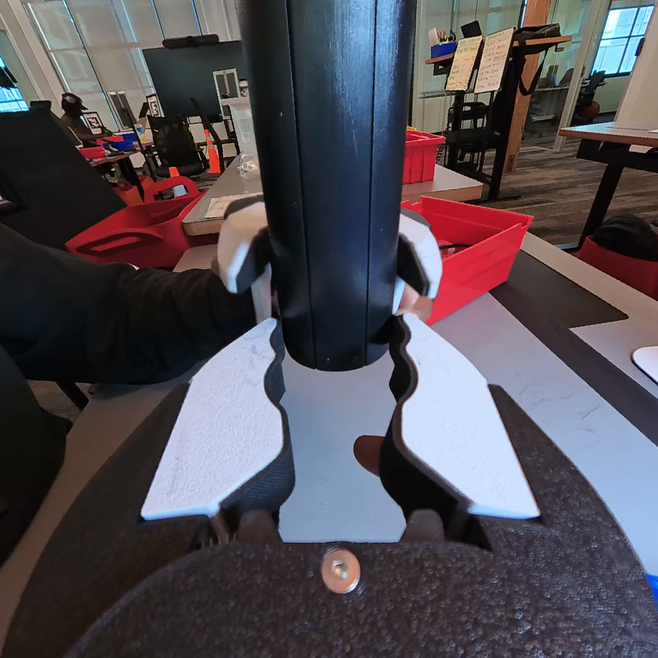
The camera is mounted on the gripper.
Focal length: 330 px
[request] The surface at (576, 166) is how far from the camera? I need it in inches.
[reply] 162.3
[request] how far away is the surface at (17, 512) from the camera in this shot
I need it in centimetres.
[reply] 27.3
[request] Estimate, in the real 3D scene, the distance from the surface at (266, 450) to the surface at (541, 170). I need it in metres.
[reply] 5.361
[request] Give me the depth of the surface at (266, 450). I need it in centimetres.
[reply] 7.2
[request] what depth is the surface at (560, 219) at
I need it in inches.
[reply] 106.9
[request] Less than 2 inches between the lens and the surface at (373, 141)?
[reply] nope
